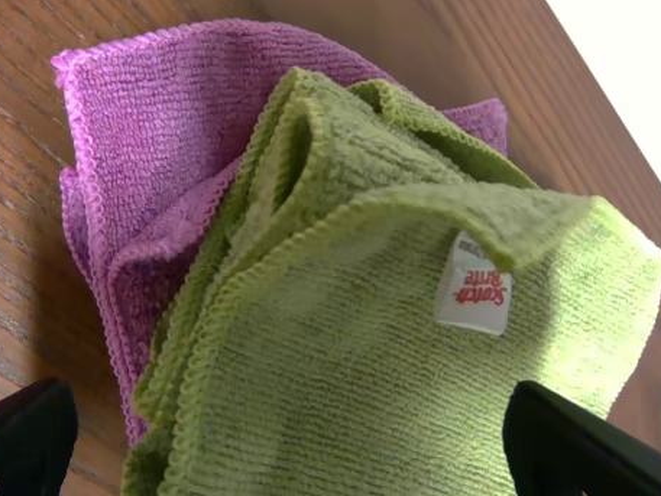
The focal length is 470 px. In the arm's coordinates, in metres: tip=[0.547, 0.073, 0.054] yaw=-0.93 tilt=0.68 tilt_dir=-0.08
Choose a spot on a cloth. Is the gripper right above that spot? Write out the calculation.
Cloth: pixel (316, 394)
Where the gripper would land: (269, 396)
Offset right in the picture ≈ 0.011 m
Offset up in the picture ≈ -0.001 m
Picture right, in the arm's axes = (cos(yaw), sin(yaw)) = (cos(-0.93), sin(-0.93)) = (0.598, -0.802)
Picture up, in the arm's axes = (-sin(yaw), cos(yaw)) = (0.802, 0.598)
Move = offset right · picture right + offset up · picture up = 0.011 · (0.598, -0.802) + (-0.001) · (0.802, 0.598) = (0.006, -0.009) m
Goal = tip + move = (0.547, 0.073) + (0.006, -0.009) = (0.553, 0.064) m
Distance to move = √(0.006² + (-0.009)²) = 0.011 m
Lined up (within 0.02 m)? 0.011 < 0.02, so yes
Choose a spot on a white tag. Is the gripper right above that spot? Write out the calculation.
White tag: pixel (473, 292)
Where the gripper would land: (269, 396)
Offset right in the picture ≈ 0.046 m
Offset up in the picture ≈ 0.021 m
Picture right, in the arm's axes = (cos(yaw), sin(yaw)) = (cos(-0.93), sin(-0.93)) = (0.598, -0.802)
Picture up, in the arm's axes = (-sin(yaw), cos(yaw)) = (0.802, 0.598)
Move = offset right · picture right + offset up · picture up = 0.046 · (0.598, -0.802) + 0.021 · (0.802, 0.598) = (0.044, -0.024) m
Goal = tip + move = (0.547, 0.073) + (0.044, -0.024) = (0.591, 0.049) m
Distance to move = √(0.044² + (-0.024)²) = 0.050 m
Lined up (within 0.02 m)? 0.050 ≥ 0.02, so no
